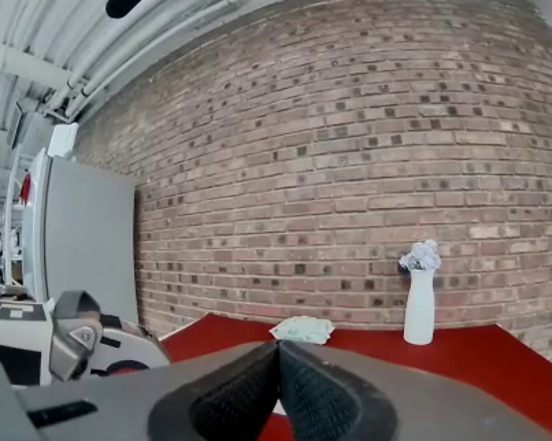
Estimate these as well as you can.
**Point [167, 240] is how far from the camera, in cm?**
Approximately 104.8 cm

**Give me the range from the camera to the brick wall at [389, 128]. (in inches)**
Approximately 27.8 in

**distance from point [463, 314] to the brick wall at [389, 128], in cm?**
Approximately 73.9 cm

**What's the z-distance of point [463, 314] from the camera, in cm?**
Approximately 53.7 cm

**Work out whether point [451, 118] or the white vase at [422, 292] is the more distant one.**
Point [451, 118]

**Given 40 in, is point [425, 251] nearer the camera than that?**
Yes

